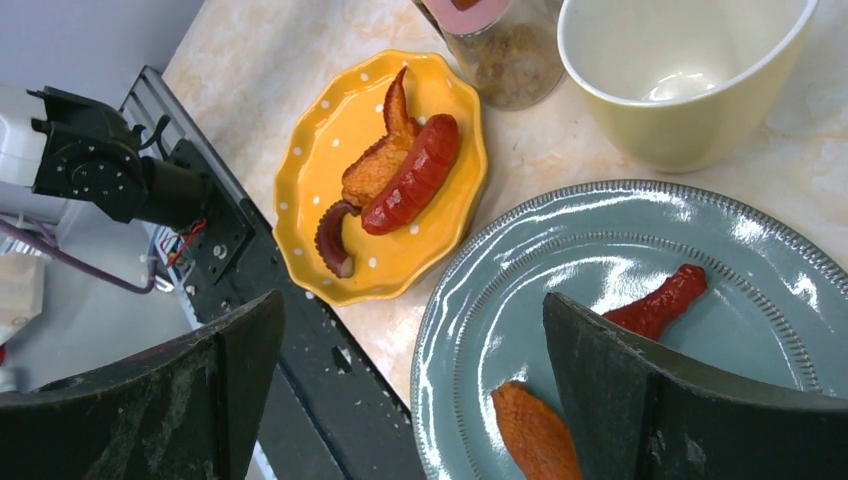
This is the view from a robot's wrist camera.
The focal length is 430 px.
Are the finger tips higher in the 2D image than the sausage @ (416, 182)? No.
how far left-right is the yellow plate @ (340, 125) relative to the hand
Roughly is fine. Close to 7 centimetres to the left.
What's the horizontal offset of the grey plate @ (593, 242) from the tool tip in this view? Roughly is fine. That's 10 centimetres to the right.
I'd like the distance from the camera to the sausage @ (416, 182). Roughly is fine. About 28 centimetres.
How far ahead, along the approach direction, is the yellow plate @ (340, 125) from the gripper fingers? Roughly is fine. Looks like 23 centimetres.
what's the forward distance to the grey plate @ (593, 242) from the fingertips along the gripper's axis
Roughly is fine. Something like 7 centimetres.
